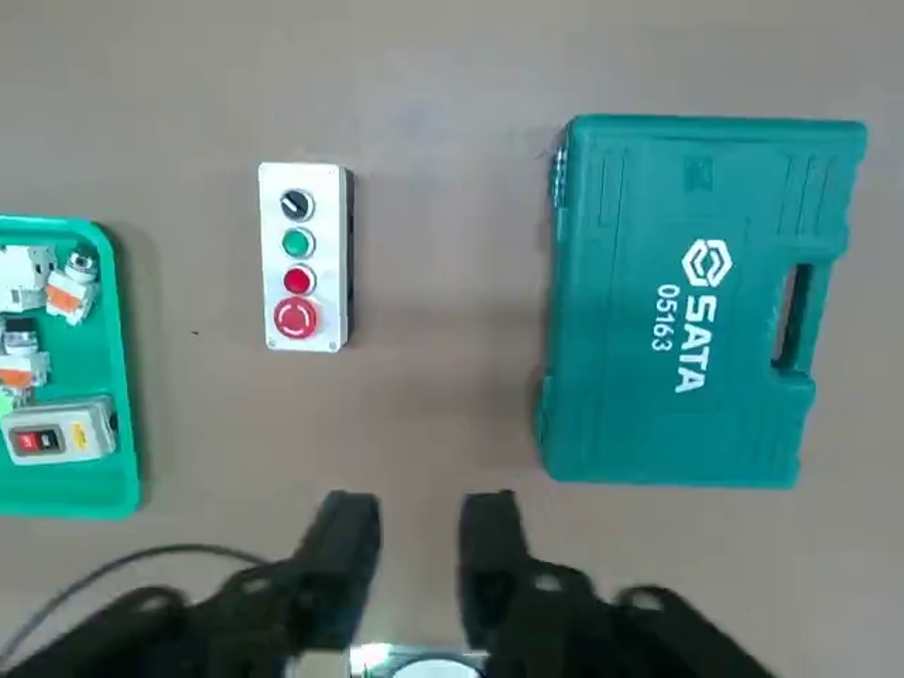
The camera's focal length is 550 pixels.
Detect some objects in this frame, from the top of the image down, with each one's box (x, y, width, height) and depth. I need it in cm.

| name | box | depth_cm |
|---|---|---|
| green plastic tool case | [535, 114, 331, 373] | 48.1 |
| green plastic tray | [0, 216, 141, 302] | 59.2 |
| white orange electrical switch | [45, 246, 54, 79] | 54.9 |
| white orange electrical switch | [0, 318, 51, 73] | 56.8 |

